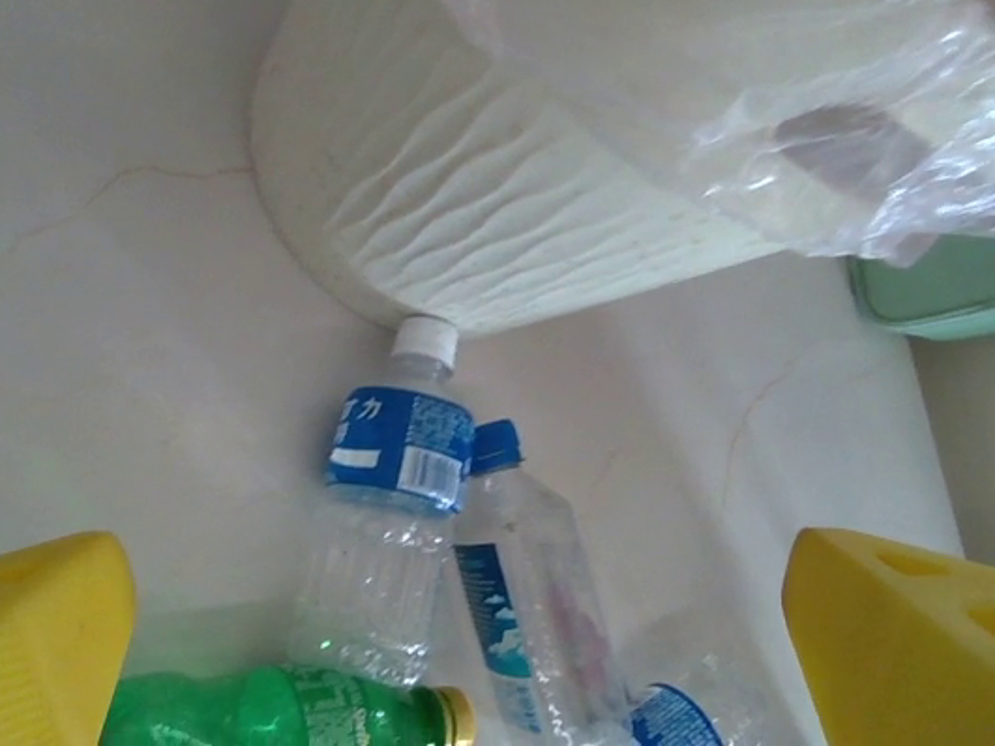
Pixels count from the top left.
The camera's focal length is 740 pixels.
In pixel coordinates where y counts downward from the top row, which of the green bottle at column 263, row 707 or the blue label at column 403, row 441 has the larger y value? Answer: the green bottle
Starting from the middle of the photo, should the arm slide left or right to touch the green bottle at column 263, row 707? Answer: left
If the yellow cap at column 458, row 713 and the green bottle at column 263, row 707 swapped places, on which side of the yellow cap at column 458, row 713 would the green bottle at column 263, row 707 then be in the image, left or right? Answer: right
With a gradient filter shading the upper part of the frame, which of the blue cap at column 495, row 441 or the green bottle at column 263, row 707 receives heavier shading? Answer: the blue cap
